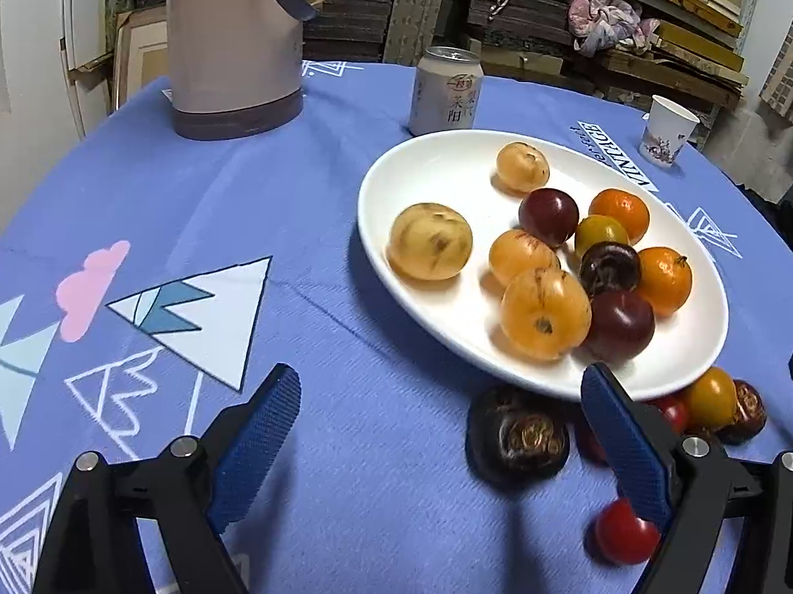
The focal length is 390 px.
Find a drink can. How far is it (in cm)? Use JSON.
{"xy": [448, 73], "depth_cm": 31.9}
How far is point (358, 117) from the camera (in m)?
0.390
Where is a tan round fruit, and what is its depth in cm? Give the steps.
Pixel: (431, 238)
Edge pixels: (390, 236), (472, 247)
Apparent span = sqrt((472 - 390)^2 + (247 - 236)^2) = 83 px
Real span: about 4.2 cm
Distance = focal length * real span / apparent span = 390 * 4.2 / 83 = 19.7 cm
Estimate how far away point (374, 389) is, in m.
0.172
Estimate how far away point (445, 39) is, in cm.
143.4
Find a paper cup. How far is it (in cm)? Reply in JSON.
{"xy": [672, 124], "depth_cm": 41.3}
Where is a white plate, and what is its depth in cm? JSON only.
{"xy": [445, 167], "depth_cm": 29.7}
